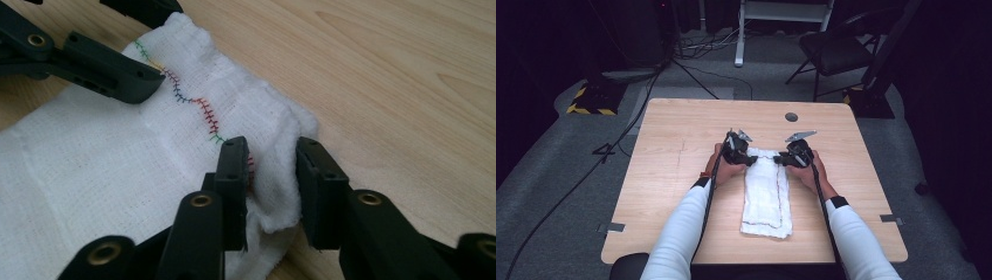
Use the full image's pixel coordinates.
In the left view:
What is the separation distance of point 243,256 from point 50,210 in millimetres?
67

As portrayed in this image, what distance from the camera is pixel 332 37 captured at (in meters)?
0.148

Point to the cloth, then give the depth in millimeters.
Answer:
[115,158], 94 millimeters

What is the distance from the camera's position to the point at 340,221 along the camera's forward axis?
69 millimetres

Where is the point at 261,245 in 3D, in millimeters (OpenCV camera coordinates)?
(4, 33, 80)

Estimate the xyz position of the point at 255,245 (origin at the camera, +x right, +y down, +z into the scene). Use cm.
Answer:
(0.2, 3.2, 7.9)

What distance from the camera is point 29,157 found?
9.5cm

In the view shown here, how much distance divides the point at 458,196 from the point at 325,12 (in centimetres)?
12.1

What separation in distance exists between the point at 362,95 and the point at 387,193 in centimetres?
5.0

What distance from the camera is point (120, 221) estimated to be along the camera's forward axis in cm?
8.3

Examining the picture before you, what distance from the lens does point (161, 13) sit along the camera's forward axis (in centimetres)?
14.1

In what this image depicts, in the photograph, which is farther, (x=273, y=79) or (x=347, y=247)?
(x=273, y=79)

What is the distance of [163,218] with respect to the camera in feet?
0.272

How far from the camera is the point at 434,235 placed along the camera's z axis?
0.098m

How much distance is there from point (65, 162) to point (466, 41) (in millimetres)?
201

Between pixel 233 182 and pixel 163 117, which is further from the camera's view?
pixel 163 117

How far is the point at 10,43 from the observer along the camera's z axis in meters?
0.095

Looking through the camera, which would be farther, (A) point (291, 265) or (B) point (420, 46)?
(B) point (420, 46)
